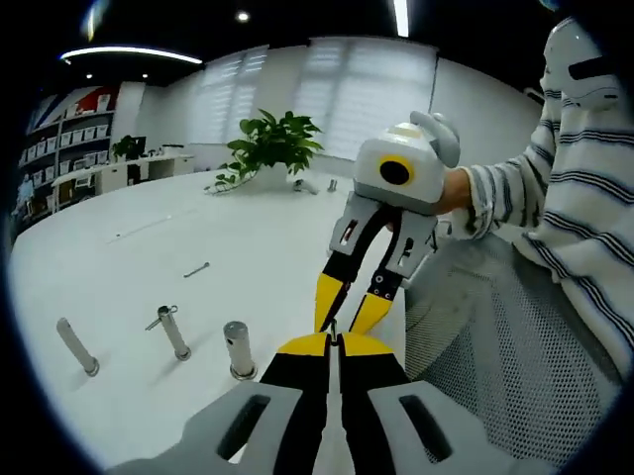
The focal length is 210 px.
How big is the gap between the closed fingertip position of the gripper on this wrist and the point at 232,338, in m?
0.077

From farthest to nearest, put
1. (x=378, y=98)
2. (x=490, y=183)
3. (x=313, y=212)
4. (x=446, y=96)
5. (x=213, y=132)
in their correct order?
1. (x=213, y=132)
2. (x=378, y=98)
3. (x=446, y=96)
4. (x=313, y=212)
5. (x=490, y=183)

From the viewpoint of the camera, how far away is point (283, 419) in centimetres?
4.3

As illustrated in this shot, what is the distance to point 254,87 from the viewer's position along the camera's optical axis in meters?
2.354

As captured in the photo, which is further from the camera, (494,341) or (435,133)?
(494,341)

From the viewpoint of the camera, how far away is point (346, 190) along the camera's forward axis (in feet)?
4.003

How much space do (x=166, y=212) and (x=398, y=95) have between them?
2539 millimetres

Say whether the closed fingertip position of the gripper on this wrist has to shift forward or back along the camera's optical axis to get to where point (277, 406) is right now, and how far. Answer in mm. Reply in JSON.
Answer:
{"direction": "back", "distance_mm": 68}

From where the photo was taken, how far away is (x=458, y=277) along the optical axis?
26.2cm

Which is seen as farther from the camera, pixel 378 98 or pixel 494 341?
pixel 378 98

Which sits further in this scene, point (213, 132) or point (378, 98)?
point (213, 132)

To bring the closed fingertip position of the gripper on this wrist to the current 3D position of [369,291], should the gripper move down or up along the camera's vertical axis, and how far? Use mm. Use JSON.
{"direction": "up", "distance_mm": 22}

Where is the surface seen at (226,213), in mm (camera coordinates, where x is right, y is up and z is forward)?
(-291, 81, 525)

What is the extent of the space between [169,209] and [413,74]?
2.737 meters

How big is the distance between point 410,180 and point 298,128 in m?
0.803

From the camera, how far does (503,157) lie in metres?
1.638

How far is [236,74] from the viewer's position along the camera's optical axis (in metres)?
2.343

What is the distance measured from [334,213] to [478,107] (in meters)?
2.334

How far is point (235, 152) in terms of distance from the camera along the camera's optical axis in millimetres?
712

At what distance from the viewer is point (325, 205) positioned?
0.789 metres

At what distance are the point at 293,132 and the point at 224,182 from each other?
0.374 meters

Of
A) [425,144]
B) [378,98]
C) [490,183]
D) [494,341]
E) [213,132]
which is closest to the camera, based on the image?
[425,144]

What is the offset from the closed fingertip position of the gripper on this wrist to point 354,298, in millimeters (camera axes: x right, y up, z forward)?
(30, -26, 192)

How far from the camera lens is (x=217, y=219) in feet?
1.562

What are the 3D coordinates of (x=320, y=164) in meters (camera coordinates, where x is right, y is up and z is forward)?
(-0.139, 0.959, 2.470)

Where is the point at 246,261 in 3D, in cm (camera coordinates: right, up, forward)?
(-14.5, -3.3, 33.5)

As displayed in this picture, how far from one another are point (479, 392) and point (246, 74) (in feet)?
12.617
